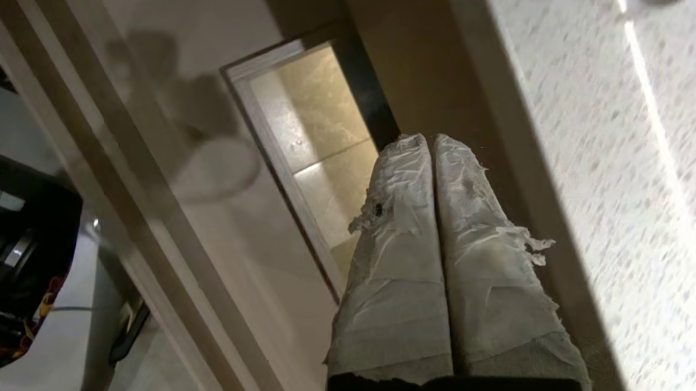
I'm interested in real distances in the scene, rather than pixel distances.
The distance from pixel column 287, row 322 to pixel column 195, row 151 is 30.0cm.
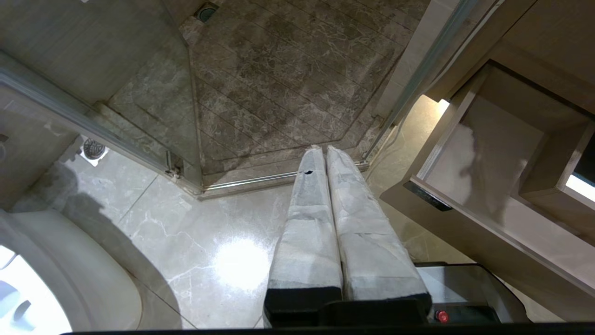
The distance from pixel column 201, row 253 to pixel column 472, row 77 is 89.1cm.
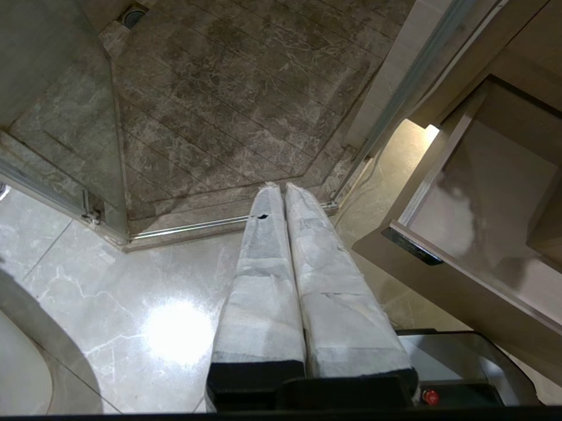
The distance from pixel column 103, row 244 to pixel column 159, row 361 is 33.1cm.
